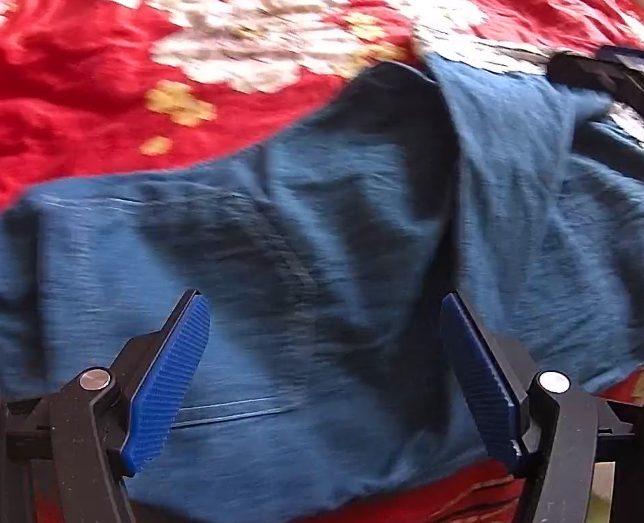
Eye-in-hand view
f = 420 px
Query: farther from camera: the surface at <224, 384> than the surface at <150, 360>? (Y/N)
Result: Y.
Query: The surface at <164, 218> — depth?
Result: Roughly 17.9cm.
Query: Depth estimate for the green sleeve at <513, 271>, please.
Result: No green sleeve in view.
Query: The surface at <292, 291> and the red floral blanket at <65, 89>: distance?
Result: Roughly 23.8cm.
